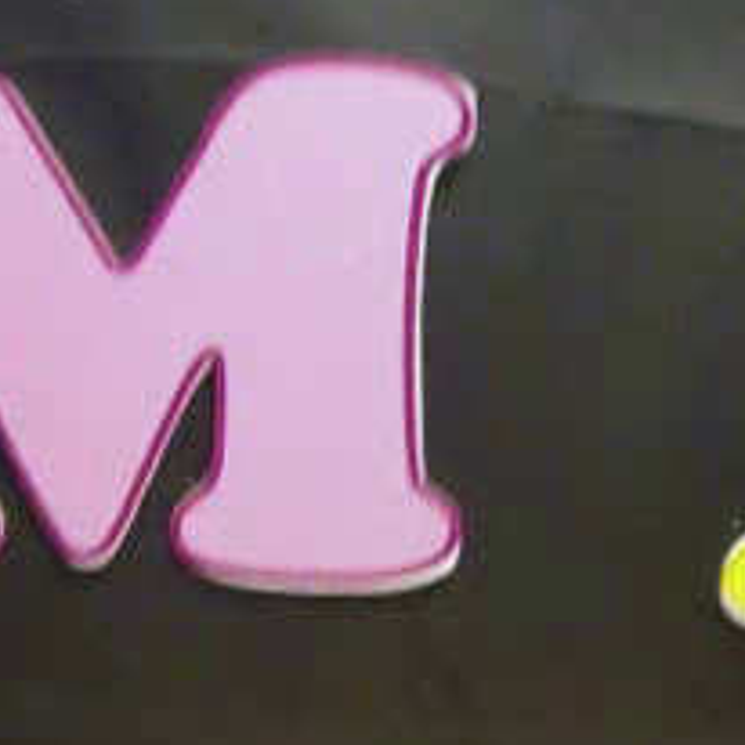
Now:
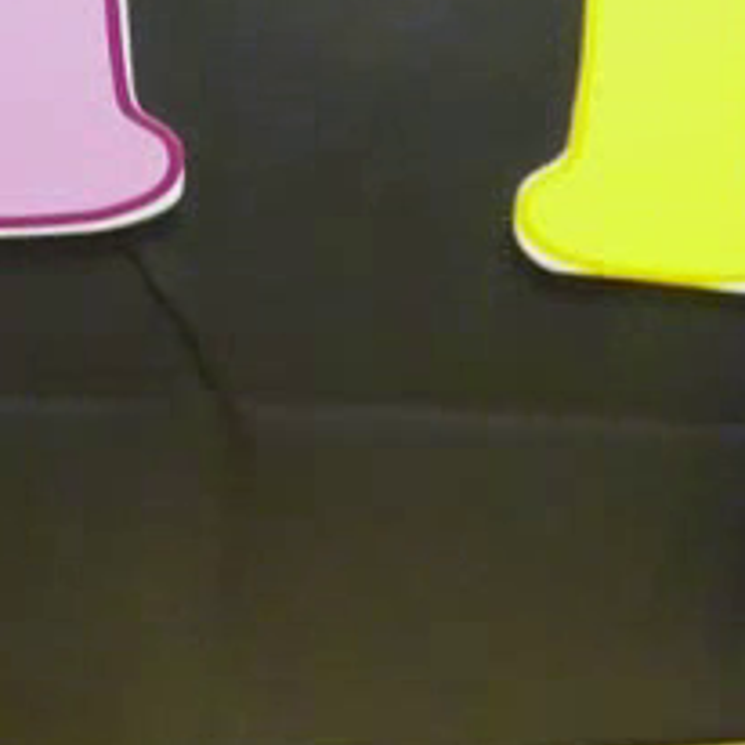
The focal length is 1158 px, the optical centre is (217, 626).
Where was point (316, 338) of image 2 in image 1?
[553, 669]
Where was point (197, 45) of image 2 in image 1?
[471, 411]
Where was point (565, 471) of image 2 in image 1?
out of view
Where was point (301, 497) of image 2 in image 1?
out of view
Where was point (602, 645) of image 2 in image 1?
out of view
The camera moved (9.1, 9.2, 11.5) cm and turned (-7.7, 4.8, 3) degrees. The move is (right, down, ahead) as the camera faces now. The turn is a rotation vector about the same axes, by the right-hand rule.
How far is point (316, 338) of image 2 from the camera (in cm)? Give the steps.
Same point in image 1: (553, 669)
Lens distortion: too large to triangulate
Depth by eye ≈ 55.3 cm
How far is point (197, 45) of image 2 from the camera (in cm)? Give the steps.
Same point in image 1: (471, 411)
Lens distortion: too large to triangulate
Depth by eye ≈ 47.6 cm
